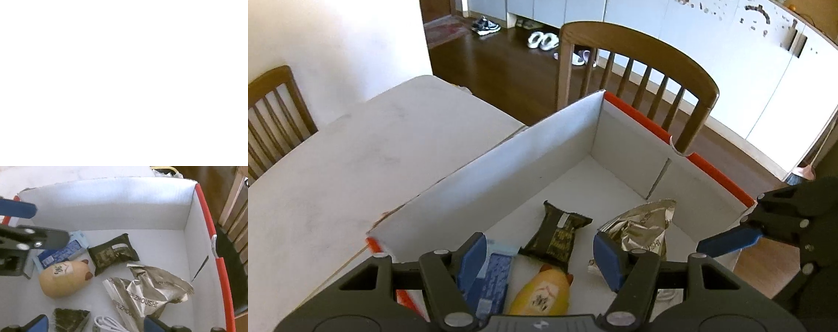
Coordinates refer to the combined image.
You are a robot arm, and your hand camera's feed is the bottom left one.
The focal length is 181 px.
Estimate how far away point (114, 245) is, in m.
0.27
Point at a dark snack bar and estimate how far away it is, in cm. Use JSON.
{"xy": [112, 255], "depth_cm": 26.1}
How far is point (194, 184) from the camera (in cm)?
19.8
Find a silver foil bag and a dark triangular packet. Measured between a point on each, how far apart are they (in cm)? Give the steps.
Silver foil bag: pixel (149, 294), depth ≈ 21.5 cm
Dark triangular packet: pixel (70, 322), depth ≈ 22.9 cm
Gap across the image ≈ 10.6 cm
Depth gap = 22.9 - 21.5 = 1.4 cm
Straight-line distance = √(gap across the image² + depth gap²) = √(10.6² + 1.4²) = 10.7 cm
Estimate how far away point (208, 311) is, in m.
0.17
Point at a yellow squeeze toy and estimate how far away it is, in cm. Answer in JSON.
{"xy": [62, 280], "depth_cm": 24.0}
